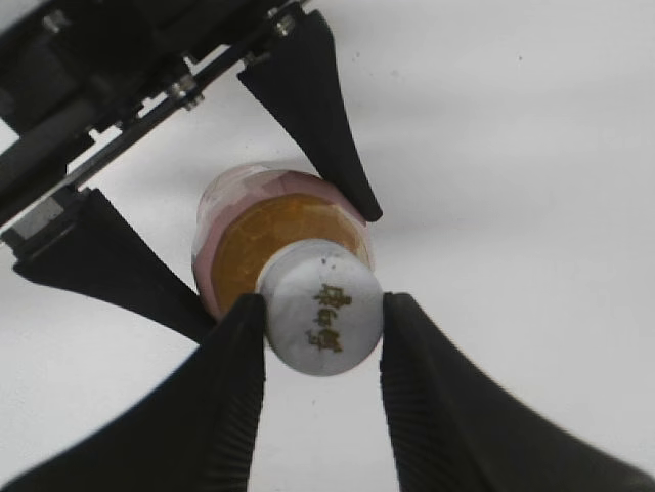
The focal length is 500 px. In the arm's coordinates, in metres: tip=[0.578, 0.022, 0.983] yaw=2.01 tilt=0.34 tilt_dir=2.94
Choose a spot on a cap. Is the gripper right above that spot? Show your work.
Cap: at (322, 321)
Where the gripper would land: (325, 332)
Gap right in the image ≈ -0.002 m
Gap up in the image ≈ 0.005 m
Image right, in the arm's axes = (cos(yaw), sin(yaw)) = (cos(2.01), sin(2.01)) = (-0.425, 0.905)
Image up, in the arm's axes = (-sin(yaw), cos(yaw)) = (-0.905, -0.425)
Move = gap right × image right + gap up × image up = -0.002 × (-0.425, 0.905) + 0.005 × (-0.905, -0.425) = (-0.004, -0.004) m
Goal = tip + move = (0.578, 0.022) + (-0.004, -0.004) = (0.574, 0.018) m
Length of the move = √((-0.004)² + (-0.004)²) = 0.006 m
Lined up (within 0.02 m)? 0.006 < 0.02, so yes
